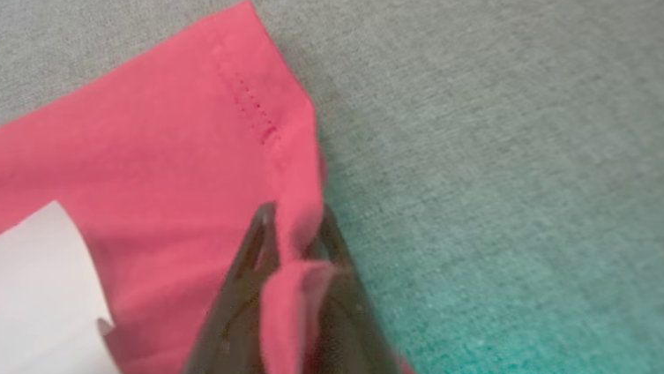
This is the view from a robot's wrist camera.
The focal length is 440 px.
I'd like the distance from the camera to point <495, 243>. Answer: 4 inches
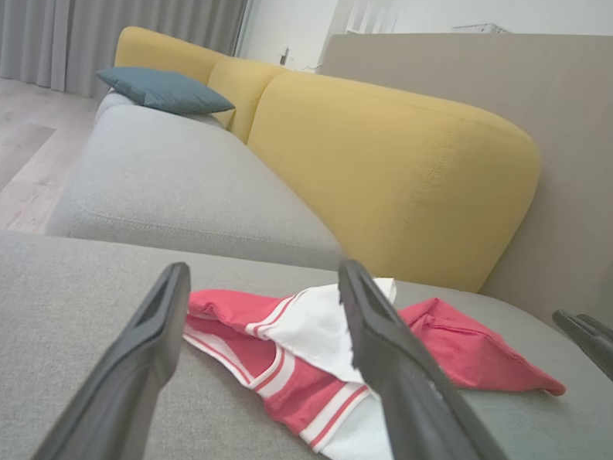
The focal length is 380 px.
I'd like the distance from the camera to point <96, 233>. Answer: 22 inches
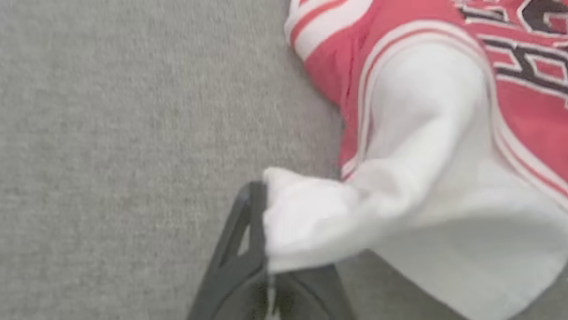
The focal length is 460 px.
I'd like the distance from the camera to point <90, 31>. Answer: 6 inches
